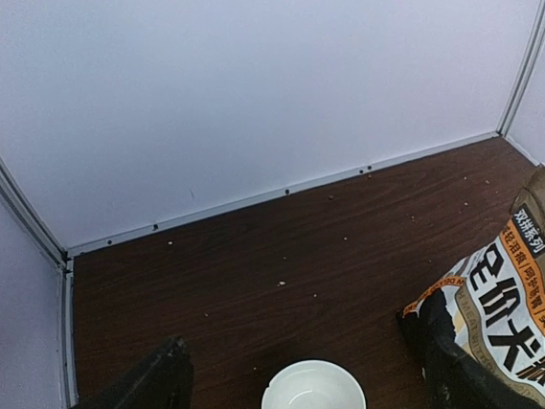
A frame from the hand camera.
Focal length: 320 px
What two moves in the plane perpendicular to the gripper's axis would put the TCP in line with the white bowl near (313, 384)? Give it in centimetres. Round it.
1 right and 28 down

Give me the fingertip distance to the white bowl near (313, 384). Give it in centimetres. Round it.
32

